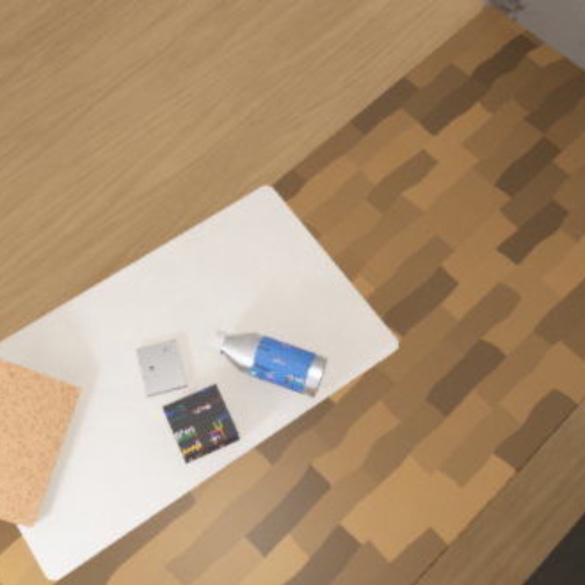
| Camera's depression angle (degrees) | 65 |
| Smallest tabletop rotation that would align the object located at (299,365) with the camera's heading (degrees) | 74 |
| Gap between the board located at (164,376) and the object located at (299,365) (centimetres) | 4.3 |
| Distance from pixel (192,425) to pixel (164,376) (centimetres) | 8.5 |
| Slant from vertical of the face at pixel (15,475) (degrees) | 65 |
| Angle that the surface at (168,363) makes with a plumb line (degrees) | 89 |
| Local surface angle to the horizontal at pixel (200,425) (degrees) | 0 |
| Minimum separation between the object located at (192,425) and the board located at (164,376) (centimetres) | 2.0 |
